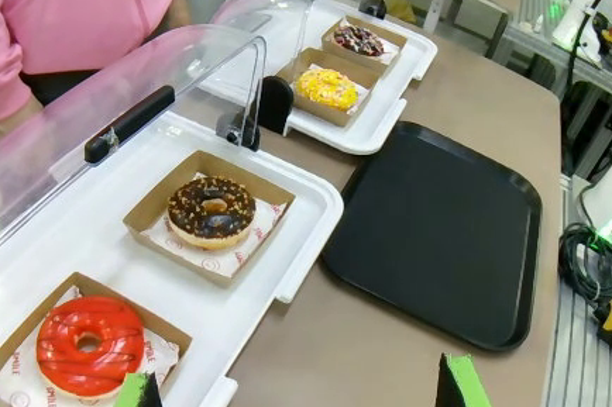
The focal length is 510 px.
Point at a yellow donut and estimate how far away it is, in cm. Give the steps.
Position in the image: (325, 88)
Edges: (299, 77), (357, 97)
Apparent size = √((357 − 299)² + (97 − 77)²) = 61 px
True size ≈ 9.1 cm
Depth = focal length × true size / apparent size = 510 × 9.1 / 61 = 76.1 cm
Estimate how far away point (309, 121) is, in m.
0.72
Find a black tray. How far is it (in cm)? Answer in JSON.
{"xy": [437, 230], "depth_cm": 62.4}
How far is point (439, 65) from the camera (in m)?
0.95
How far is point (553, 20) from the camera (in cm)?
164.4
